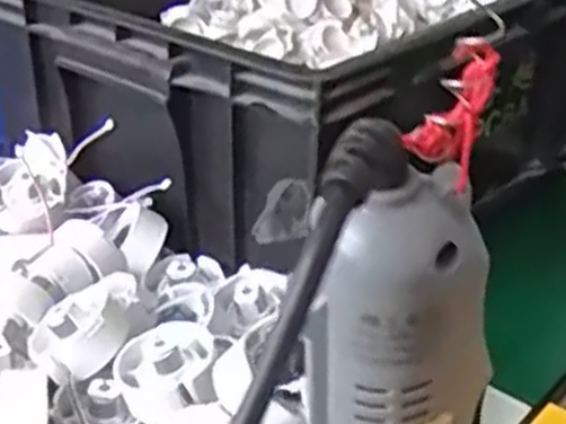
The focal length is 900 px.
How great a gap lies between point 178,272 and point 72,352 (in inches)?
4.45

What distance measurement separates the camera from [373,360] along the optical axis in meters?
0.200

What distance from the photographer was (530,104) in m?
0.714

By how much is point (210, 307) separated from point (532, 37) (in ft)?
1.068

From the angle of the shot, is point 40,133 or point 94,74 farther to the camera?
point 40,133

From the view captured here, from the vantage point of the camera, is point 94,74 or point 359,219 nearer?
point 359,219

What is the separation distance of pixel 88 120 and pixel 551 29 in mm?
346

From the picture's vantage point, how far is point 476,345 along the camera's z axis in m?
0.209

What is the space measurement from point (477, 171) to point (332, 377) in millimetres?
517

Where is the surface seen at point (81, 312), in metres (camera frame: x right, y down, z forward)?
(-0.111, 0.056, 0.490)

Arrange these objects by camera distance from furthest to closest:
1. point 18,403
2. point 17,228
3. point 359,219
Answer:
1. point 17,228
2. point 18,403
3. point 359,219

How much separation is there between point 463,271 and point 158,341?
29.6cm

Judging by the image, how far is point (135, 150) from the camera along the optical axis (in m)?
0.645

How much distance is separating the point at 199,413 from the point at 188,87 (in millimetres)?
216

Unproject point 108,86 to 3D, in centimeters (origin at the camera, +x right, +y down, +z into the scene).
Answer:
(-12.0, -8.7, 61.3)

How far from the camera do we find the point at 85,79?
626mm

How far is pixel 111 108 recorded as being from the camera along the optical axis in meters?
0.629

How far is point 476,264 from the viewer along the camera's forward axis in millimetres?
193

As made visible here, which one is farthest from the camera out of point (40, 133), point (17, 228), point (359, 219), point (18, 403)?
point (40, 133)

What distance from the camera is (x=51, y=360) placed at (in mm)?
481

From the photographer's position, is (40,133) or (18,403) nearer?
(18,403)

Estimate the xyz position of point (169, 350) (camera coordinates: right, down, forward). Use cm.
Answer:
(-5.9, 7.2, 46.3)

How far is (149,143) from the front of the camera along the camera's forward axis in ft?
2.056
